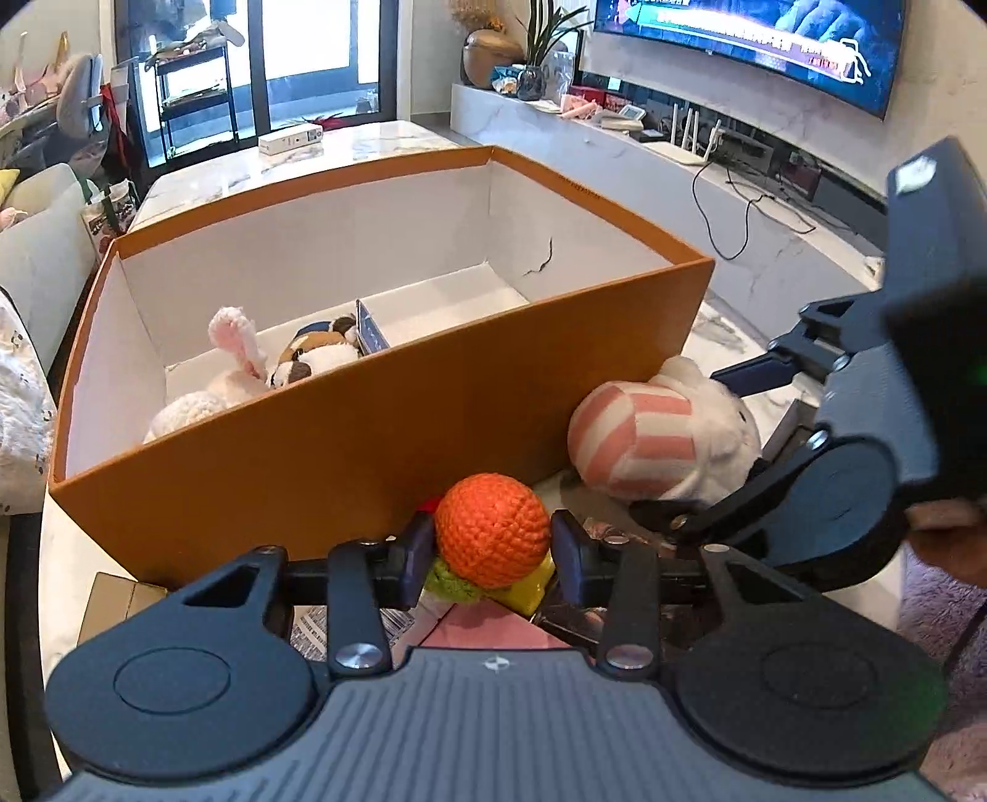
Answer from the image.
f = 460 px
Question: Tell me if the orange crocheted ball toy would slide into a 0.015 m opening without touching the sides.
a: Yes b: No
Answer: b

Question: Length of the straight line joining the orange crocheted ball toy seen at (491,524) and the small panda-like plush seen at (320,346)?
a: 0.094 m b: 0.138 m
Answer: b

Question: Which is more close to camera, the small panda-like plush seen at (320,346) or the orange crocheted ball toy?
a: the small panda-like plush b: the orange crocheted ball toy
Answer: b

